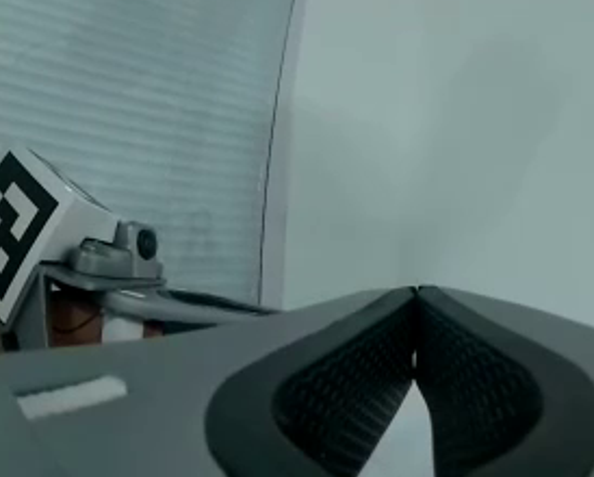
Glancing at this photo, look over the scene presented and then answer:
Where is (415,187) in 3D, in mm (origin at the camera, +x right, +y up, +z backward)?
(236, 98, -638)

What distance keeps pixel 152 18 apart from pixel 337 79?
35.1 centimetres

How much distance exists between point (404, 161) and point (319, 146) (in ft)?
0.637

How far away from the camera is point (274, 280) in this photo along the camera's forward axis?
611 mm

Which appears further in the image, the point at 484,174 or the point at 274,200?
the point at 274,200

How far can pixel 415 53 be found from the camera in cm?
60.5

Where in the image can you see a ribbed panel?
(122, 18)

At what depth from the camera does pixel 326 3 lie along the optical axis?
0.563 m

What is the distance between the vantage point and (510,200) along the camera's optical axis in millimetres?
445

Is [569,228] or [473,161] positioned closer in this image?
[569,228]

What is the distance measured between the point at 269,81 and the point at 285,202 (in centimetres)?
22.1

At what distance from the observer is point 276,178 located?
59.1 cm

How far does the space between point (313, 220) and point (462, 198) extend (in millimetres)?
275

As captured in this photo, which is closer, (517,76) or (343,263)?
(517,76)

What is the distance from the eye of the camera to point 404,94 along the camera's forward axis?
64.5 cm

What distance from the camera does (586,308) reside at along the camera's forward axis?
0.347 m

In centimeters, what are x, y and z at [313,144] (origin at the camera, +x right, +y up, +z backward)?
(2.5, 17.1, -60.0)

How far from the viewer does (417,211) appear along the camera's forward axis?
636 mm
